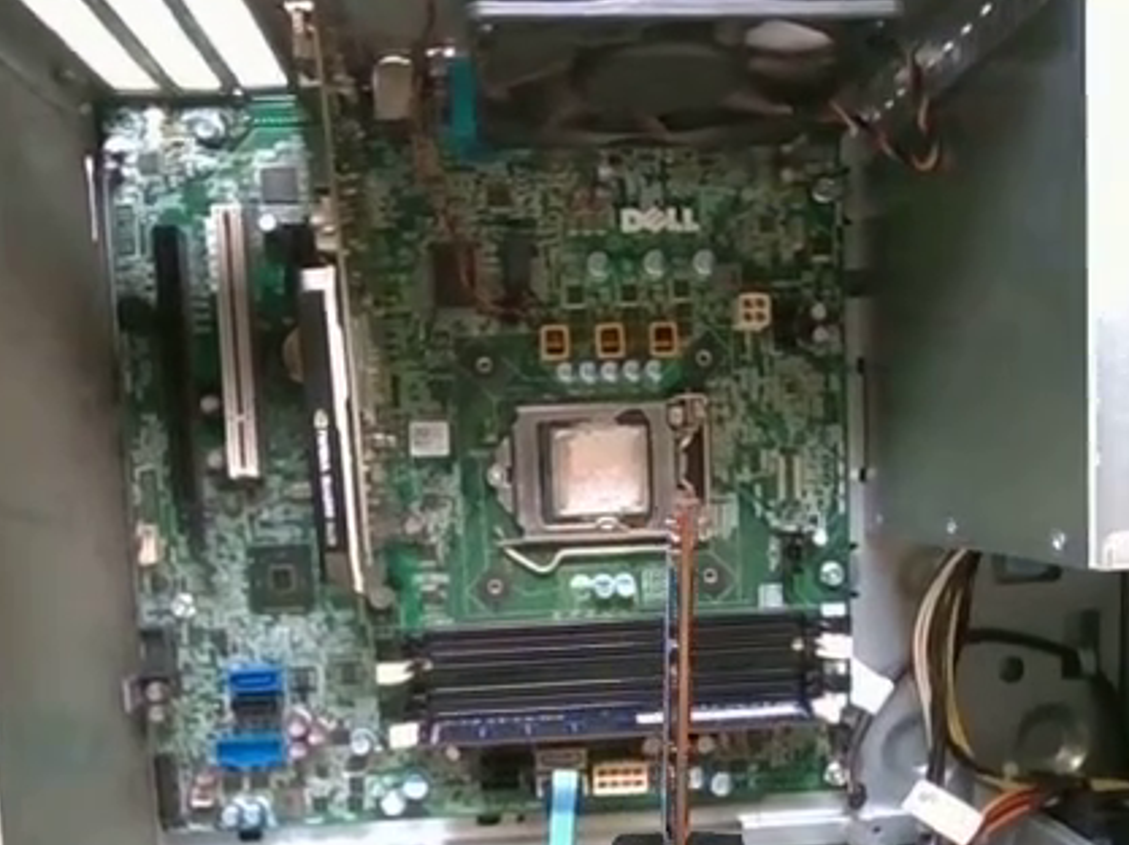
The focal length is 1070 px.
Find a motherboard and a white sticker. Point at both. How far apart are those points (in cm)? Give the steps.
Motherboard: at (437, 375), depth ≈ 36.2 cm
White sticker: at (930, 803), depth ≈ 36.5 cm
Gap in the image plane ≈ 22.2 cm
Depth gap = 36.5 − 36.2 = 0.3 cm
Total distance = √(gap in the image plane² + depth gap²) = √(22.2² + 0.3²) = 22.2 cm
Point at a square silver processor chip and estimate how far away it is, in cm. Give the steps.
Location: (599, 461)
Opposite edges: (545, 473), (648, 467)
Apparent size = √((648 − 545)² + (473 − 467)²) = 103 px
True size ≈ 3.5 cm
Distance = focal length × true size ÷ apparent size = 1070 × 3.5 ÷ 103 = 36.4 cm
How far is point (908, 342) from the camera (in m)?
0.338
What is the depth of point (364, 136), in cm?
34.4
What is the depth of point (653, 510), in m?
0.366
